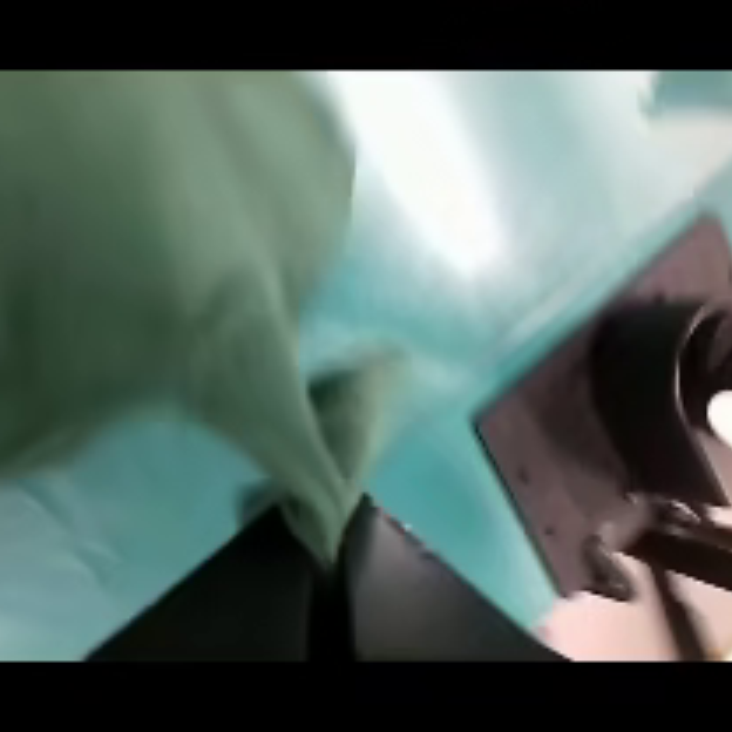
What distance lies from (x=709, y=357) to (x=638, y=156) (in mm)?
155

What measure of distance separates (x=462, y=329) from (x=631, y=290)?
0.526 ft

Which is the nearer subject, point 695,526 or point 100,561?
point 100,561

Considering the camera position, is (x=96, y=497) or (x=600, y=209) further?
(x=600, y=209)

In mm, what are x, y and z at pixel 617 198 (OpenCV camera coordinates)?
(175, -116, 597)

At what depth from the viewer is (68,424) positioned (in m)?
0.391

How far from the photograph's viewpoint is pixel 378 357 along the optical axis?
1.609 feet

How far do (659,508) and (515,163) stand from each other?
30.6cm

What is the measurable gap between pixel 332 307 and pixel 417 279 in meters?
0.061

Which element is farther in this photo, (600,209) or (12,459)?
(600,209)

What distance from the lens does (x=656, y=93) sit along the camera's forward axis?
0.614 metres

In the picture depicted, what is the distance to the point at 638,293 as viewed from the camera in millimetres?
617

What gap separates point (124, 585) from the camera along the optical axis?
0.411 m

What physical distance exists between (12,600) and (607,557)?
0.409 m

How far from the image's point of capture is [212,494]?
1.426ft

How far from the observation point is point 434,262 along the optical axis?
1.673 feet

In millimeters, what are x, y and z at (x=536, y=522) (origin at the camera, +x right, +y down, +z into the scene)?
(114, 105, 570)

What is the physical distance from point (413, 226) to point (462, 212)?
39mm

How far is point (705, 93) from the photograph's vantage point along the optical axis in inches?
25.41

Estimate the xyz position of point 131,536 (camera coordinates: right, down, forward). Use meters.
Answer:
(-0.115, 0.084, 0.412)

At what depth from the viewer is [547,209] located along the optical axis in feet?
1.837
